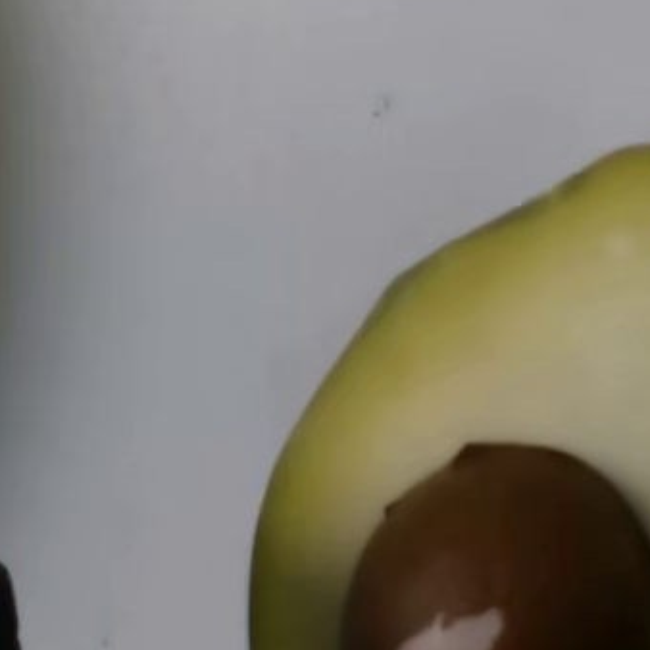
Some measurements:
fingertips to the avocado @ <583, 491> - 22 mm
